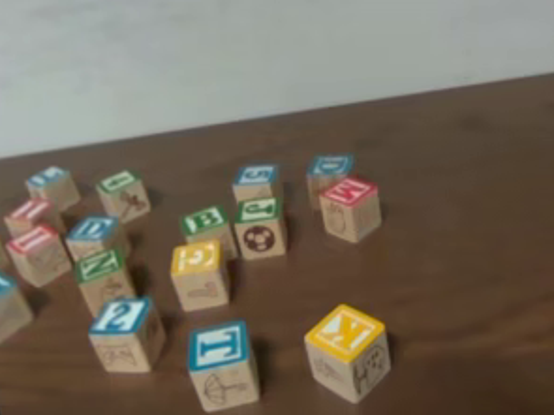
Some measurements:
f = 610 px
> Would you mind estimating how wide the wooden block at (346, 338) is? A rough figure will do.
40 mm
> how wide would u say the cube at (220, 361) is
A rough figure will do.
32 mm
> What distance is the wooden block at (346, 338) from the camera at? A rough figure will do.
294 mm
